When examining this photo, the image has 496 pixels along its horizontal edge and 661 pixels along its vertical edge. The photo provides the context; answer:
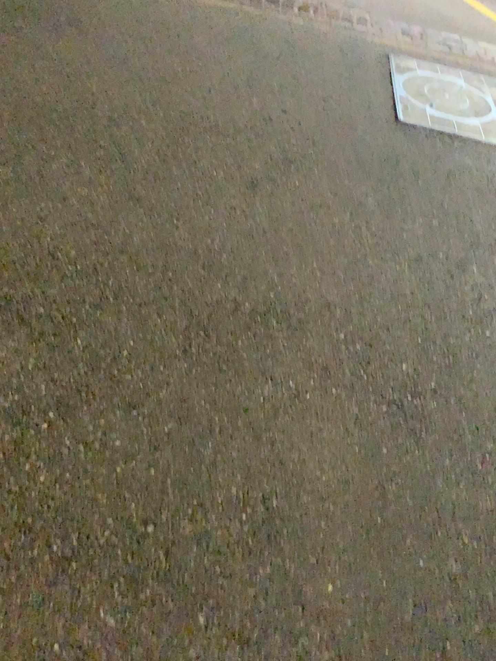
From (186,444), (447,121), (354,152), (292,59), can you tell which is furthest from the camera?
(292,59)

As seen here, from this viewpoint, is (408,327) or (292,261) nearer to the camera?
(408,327)

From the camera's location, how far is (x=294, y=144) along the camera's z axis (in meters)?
2.98

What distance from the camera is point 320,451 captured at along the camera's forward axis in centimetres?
167

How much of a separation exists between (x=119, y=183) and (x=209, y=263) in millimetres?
627

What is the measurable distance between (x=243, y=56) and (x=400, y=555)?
335 cm

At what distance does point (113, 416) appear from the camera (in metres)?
1.63

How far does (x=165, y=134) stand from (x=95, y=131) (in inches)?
13.6

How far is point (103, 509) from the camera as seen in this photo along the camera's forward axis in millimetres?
1426

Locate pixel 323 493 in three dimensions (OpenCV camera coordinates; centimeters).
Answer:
(22, 49, 157)

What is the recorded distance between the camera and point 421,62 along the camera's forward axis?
13.8 ft

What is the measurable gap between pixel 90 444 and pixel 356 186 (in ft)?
6.26

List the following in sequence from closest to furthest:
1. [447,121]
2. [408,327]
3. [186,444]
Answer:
[186,444] → [408,327] → [447,121]

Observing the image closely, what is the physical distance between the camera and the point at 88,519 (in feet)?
4.59

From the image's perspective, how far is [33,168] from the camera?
2400 mm

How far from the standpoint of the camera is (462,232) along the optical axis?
268 centimetres

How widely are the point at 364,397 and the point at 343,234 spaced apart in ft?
2.98

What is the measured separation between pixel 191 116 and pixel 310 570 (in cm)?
242

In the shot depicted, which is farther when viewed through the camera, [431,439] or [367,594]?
[431,439]

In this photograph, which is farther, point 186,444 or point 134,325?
point 134,325

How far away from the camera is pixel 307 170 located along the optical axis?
2811 millimetres

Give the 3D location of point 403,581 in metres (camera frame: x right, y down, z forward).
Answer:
(0.41, 0.68, 1.43)

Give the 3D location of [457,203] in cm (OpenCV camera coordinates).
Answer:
(110, -62, 285)
